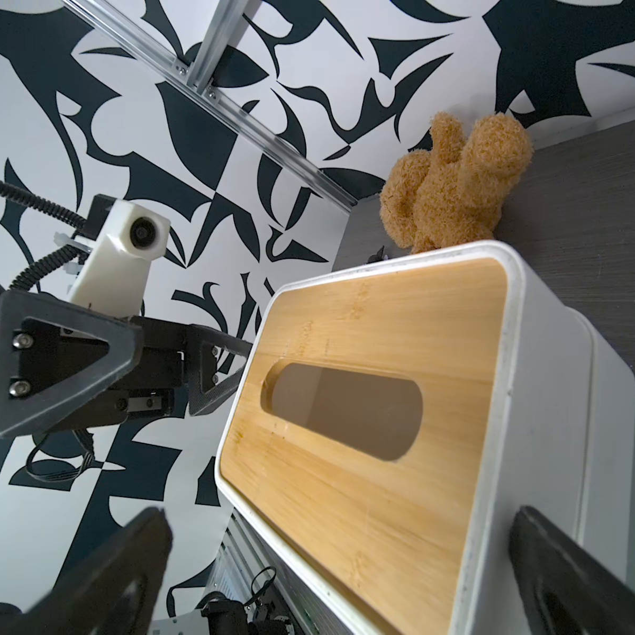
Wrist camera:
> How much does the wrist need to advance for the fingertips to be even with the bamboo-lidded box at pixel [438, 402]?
3.2 centimeters more.
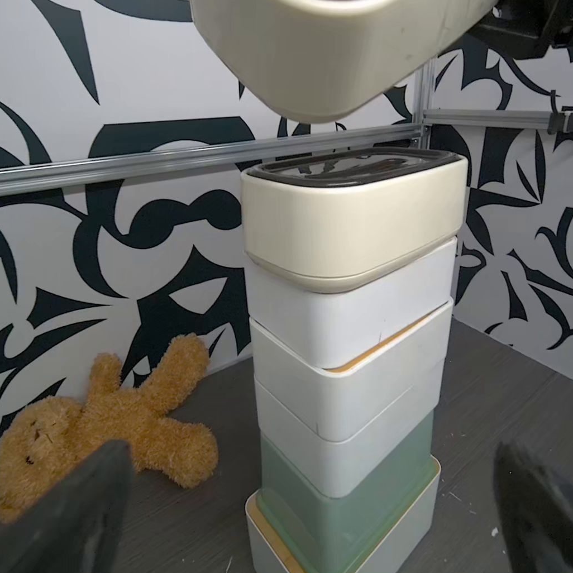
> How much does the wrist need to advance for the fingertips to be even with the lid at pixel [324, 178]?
17.2 centimeters more.
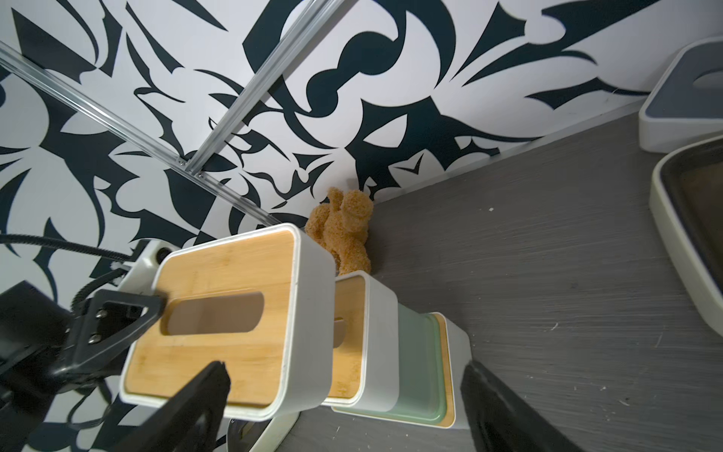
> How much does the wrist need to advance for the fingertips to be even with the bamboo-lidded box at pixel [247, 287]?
9.3 centimeters more.
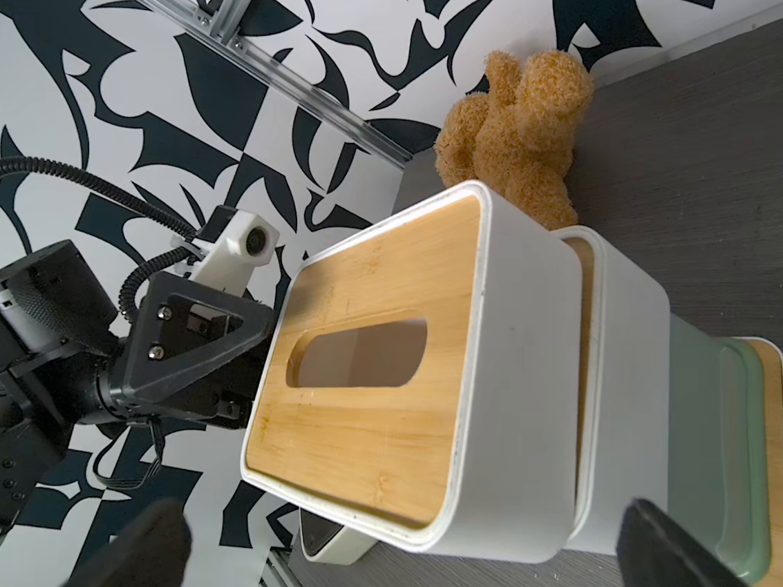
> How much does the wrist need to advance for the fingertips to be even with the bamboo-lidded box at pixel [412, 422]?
5.7 centimeters more.
